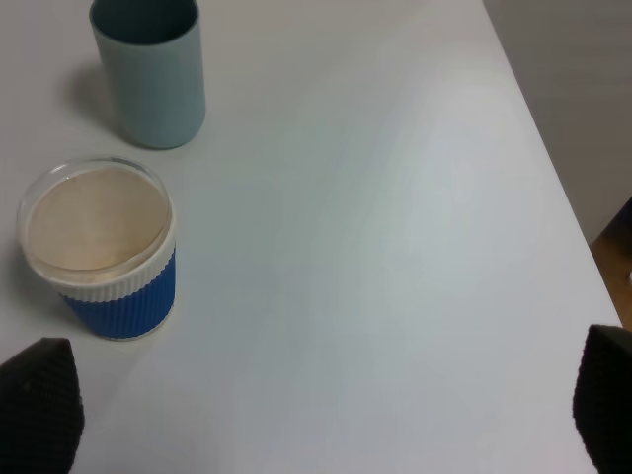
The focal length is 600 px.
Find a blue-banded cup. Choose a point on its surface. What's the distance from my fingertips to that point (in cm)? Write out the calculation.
Where the fingertips would meet: at (330, 387), depth ≈ 12.0 cm
Blue-banded cup: at (113, 291), depth ≈ 29.2 cm
Forward = object depth - fingertip depth = 29.2 - 12.0 = 17.2 cm
Right of the fingertips ≈ -10.2 cm
Down from the fingertips ≈ -0.4 cm
Distance = √(forward² + right² + down²) = √(17.2² + (-10.2)² + (-0.4)²) = 20.0 cm
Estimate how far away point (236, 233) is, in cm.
41.3
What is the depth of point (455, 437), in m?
0.34
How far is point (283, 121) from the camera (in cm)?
48.7
